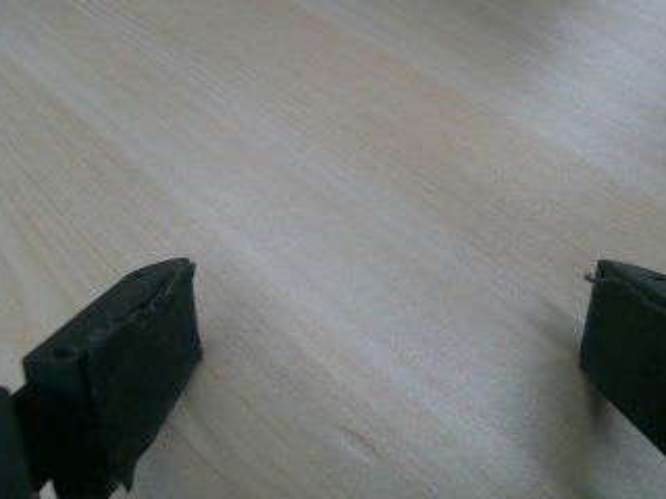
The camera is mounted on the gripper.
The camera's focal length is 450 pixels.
Need depth of the spot at <352, 369> from the camera. Tell me briefly.
Answer:
Roughly 3.9 in from the viewpoint.
What depth would a depth sensor at the camera report for the spot at <356, 414>? Tell me briefly.
Answer:
Roughly 3.8 in from the viewpoint.
Guess how far the spot at <550, 437> is from the lens. Tell me briefly.
Answer:
Estimated at 3.6 in.
Which lies at a shorter distance from the camera: the spot at <117, 354> or the spot at <440, 356>? Tell me briefly.
Answer:
the spot at <117, 354>
Is the camera more than 2 in away from the spot at <500, 410>?
Answer:
yep
